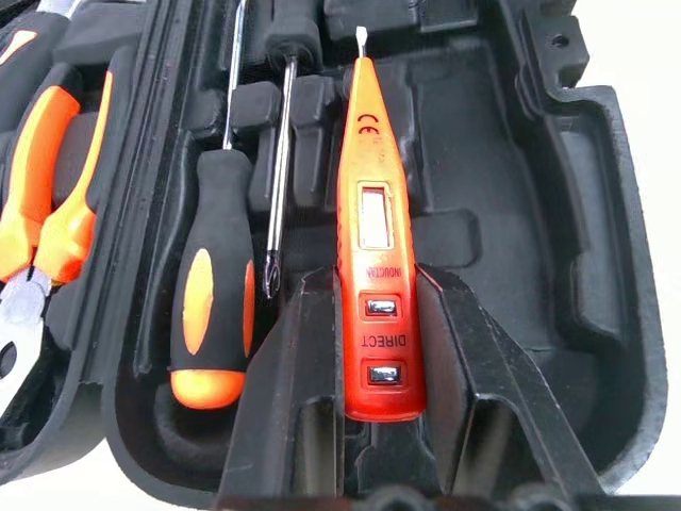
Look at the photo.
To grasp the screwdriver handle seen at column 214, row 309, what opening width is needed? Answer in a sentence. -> A gripper closing on the screwdriver handle seen at column 214, row 309 needs an opening of about 2.2 centimeters.
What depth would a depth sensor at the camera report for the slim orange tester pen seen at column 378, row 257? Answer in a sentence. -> The photo places the slim orange tester pen seen at column 378, row 257 at a depth of 9.3 centimeters.
